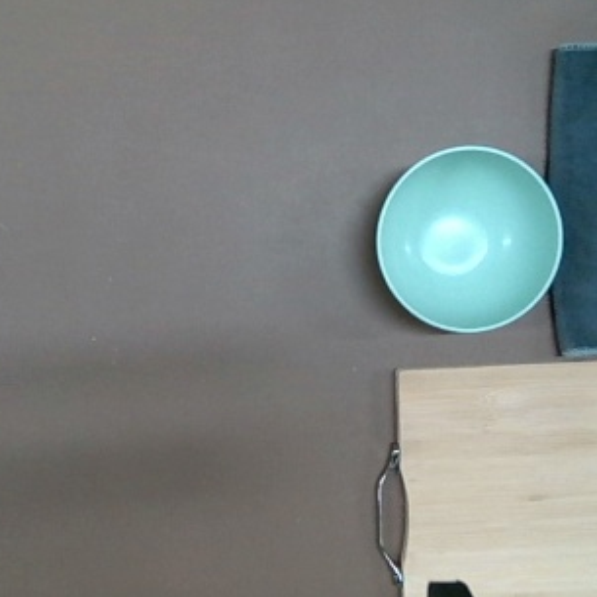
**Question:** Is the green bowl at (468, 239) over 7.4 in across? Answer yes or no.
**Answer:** No

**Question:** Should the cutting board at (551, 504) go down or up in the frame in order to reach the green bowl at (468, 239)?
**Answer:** Up

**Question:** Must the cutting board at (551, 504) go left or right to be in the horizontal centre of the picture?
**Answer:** Left

